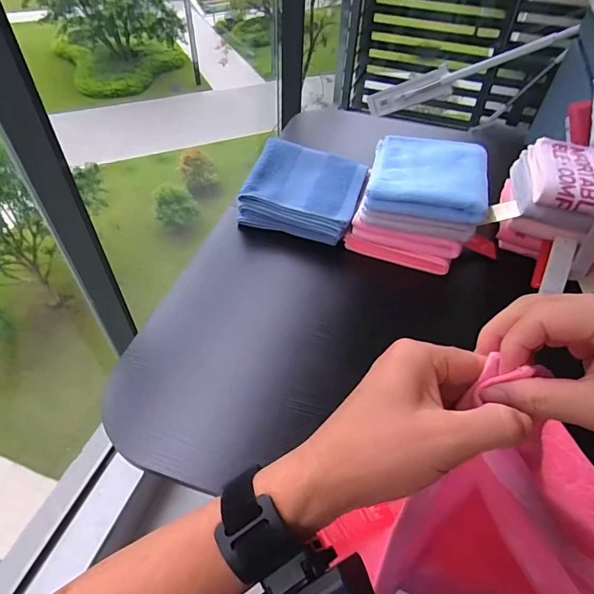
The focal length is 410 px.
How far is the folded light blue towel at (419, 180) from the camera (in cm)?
63.2
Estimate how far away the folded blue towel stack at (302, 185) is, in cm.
69.8
